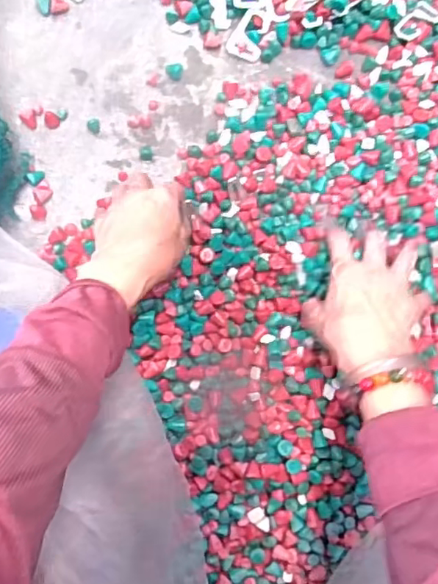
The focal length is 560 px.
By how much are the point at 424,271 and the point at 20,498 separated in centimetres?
36.6

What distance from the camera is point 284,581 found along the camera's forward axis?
50.0 centimetres

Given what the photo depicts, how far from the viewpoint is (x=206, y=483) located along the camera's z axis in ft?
1.638

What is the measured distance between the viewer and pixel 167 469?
0.473 metres

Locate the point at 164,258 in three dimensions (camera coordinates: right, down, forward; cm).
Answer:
(-4.0, -2.4, 41.8)

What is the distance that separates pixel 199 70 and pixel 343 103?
0.460 feet

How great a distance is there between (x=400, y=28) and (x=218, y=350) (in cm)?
34.9

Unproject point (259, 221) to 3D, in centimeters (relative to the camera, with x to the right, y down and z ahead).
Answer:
(3.8, -6.6, 53.3)

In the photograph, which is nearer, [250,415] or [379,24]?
[250,415]

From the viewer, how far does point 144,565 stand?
43.7 centimetres

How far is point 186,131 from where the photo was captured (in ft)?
1.775

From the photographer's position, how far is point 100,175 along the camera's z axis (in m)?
0.534

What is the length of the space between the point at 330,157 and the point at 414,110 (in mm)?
95

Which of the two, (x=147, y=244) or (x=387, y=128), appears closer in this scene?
(x=147, y=244)

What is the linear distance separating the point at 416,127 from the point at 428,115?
16 mm

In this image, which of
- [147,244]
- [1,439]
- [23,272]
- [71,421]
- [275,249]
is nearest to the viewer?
[1,439]

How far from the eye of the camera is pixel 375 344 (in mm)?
405

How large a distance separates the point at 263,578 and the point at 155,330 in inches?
9.70

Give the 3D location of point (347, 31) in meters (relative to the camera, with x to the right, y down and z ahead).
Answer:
(0.122, -0.245, 0.545)

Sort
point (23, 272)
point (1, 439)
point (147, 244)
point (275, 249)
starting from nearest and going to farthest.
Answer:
point (1, 439), point (147, 244), point (23, 272), point (275, 249)

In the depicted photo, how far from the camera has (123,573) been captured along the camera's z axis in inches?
16.36

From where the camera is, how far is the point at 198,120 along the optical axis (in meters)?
0.542

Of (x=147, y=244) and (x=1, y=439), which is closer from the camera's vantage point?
(x=1, y=439)
